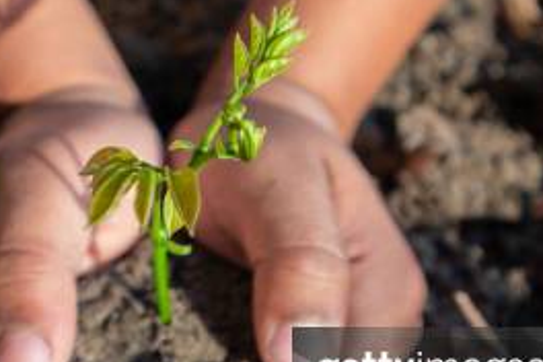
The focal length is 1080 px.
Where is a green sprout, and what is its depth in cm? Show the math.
Pixel: (219, 142)
Opposite edges: (153, 286), (293, 7)
Size in pixels = √((293 − 153)² + (286 − 7)²) = 312 px
Physical size ≈ 7.1 cm
Distance = focal length × physical size / size in pixels = 1080 × 7.1 / 312 = 24.6 cm
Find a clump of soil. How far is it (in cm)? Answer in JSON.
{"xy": [173, 354], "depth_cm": 29.8}
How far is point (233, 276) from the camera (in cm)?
31.3
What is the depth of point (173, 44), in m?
0.427
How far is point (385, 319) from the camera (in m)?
0.298
